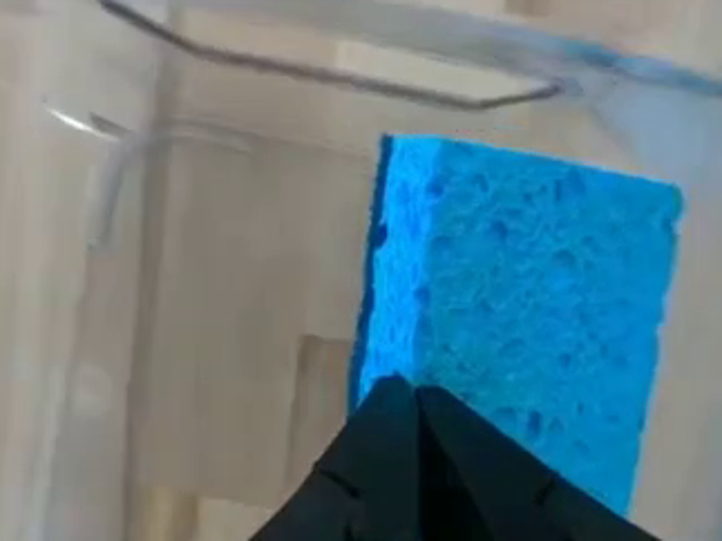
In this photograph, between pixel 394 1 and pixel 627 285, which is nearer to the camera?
pixel 627 285

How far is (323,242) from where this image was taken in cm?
19.8

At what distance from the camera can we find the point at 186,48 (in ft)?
0.645

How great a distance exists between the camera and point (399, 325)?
0.117 metres

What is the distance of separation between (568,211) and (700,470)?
12.0 centimetres

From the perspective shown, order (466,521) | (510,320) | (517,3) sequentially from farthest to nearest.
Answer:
(517,3)
(510,320)
(466,521)

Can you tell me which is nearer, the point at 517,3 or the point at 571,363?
the point at 571,363

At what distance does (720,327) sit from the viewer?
19.3 centimetres

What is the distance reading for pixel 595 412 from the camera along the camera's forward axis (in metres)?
0.116

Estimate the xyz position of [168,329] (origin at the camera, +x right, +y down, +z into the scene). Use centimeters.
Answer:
(-5.4, 1.7, 20.3)

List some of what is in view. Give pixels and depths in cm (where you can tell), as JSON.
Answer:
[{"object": "clear bin", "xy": [305, 70]}, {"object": "blue sponge", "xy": [533, 316], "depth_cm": 11.4}]

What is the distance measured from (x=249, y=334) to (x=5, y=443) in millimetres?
80

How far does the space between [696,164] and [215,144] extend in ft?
0.420

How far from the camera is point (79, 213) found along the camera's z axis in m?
0.202

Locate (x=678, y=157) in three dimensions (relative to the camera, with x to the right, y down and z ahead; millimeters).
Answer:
(83, -30, 191)

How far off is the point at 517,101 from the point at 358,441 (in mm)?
133

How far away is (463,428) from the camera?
88 mm

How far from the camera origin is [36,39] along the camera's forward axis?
0.653ft
